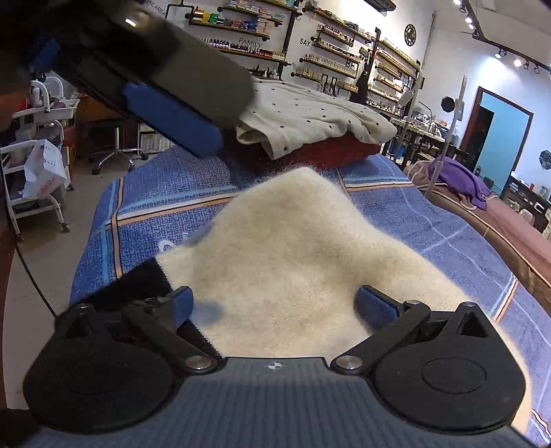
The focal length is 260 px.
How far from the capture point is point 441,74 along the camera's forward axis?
374.3 cm

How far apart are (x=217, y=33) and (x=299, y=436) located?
2762 millimetres

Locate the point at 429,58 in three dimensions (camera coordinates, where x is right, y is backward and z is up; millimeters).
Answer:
(3151, -3788, 3459)

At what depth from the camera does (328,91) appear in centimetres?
320.8

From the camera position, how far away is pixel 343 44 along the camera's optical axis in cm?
284.1

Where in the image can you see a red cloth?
(330, 148)

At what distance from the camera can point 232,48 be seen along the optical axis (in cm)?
212.3

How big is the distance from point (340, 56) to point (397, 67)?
61.43 inches

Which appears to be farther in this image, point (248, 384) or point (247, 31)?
point (247, 31)

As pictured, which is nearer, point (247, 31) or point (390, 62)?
point (247, 31)

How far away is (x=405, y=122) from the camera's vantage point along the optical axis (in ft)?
9.14

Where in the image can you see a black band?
(137, 286)

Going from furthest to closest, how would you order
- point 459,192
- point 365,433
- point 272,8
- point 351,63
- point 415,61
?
point 415,61 → point 351,63 → point 272,8 → point 459,192 → point 365,433

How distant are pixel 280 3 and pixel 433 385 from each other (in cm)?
310.2

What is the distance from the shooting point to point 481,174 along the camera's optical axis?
3.73 meters

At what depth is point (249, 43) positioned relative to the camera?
220.3 cm

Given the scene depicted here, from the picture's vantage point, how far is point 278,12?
2.11 meters

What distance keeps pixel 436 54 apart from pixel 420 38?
1.632 feet

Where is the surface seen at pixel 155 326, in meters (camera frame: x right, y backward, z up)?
(-0.038, -0.069, -0.031)

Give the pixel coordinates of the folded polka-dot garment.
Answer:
(310,116)
